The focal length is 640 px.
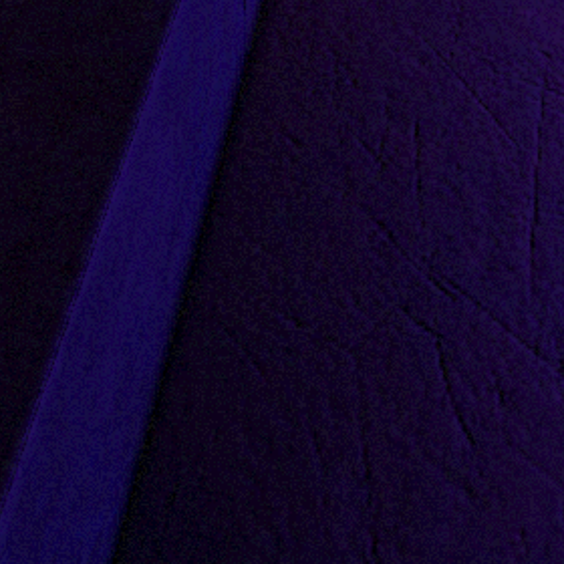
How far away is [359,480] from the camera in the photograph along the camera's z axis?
2.46 metres

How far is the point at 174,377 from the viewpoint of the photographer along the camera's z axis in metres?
2.59

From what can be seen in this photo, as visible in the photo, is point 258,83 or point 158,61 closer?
point 158,61

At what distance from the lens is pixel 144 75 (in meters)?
1.71

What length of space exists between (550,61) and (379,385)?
2.02 m

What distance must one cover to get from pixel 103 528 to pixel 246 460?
1.89ft

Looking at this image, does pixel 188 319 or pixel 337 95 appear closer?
pixel 188 319

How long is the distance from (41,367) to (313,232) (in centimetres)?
166

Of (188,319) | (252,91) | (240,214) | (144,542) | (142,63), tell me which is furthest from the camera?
(252,91)

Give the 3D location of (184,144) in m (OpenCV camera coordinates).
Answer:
(-0.34, -0.48, 2.21)

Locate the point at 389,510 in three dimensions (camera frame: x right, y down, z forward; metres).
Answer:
(0.40, 0.83, 2.42)

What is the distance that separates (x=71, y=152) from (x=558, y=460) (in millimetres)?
2092

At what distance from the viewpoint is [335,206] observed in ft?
9.58

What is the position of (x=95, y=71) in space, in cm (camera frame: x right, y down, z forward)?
(-50, -57, 171)

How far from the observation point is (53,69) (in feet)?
5.59

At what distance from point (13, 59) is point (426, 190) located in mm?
1887

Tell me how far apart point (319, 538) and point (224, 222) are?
1.34 meters

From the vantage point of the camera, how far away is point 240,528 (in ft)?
7.83

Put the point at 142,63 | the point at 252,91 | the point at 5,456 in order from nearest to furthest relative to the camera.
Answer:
the point at 5,456 → the point at 142,63 → the point at 252,91

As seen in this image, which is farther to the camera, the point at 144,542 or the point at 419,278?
the point at 419,278

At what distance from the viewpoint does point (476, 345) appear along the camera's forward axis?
8.80 feet

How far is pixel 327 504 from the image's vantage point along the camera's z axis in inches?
95.5

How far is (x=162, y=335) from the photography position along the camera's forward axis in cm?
244
